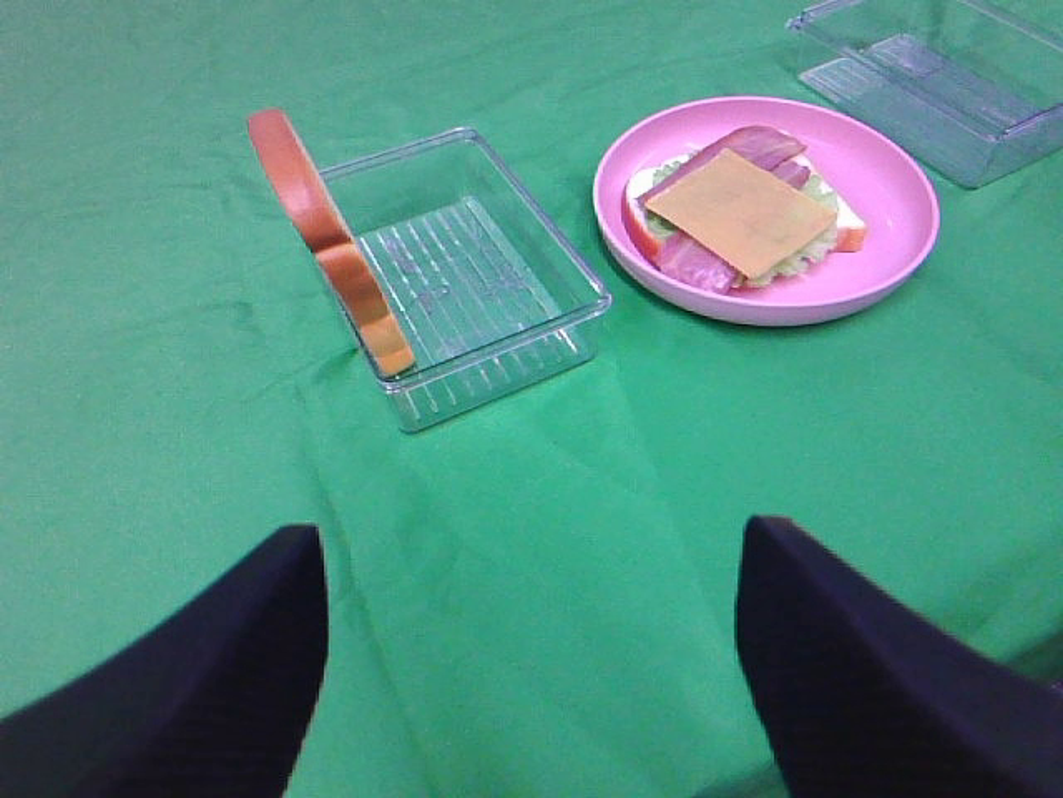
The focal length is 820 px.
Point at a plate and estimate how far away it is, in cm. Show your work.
Pixel: (872, 173)
Edges: (595, 211), (939, 211)
Span in the image = 939 - 595 = 344 px
Real span ≈ 20.8 cm
Depth = focal length × real span / span in the image = 820 × 20.8 / 344 = 49.6 cm
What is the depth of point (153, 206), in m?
0.59
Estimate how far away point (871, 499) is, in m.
0.41
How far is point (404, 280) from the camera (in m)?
0.52
